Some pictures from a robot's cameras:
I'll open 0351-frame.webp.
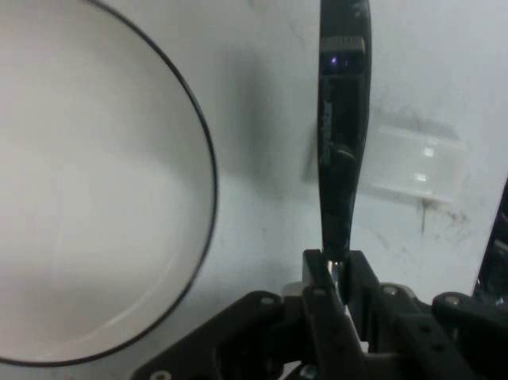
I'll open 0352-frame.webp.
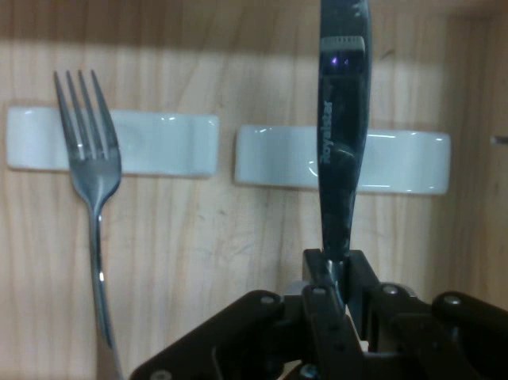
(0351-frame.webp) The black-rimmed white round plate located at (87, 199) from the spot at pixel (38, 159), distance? roughly 3.3 centimetres
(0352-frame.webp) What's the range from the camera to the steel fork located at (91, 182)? roughly 24.8 centimetres
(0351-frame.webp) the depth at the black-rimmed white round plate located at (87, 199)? roughly 26.0 centimetres
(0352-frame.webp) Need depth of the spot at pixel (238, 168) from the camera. roughly 25.2 centimetres
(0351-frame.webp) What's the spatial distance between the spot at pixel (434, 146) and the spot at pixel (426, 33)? roughly 6.0 centimetres
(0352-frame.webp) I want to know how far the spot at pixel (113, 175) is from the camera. roughly 24.8 centimetres
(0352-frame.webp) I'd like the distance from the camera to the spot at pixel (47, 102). roughly 25.0 centimetres
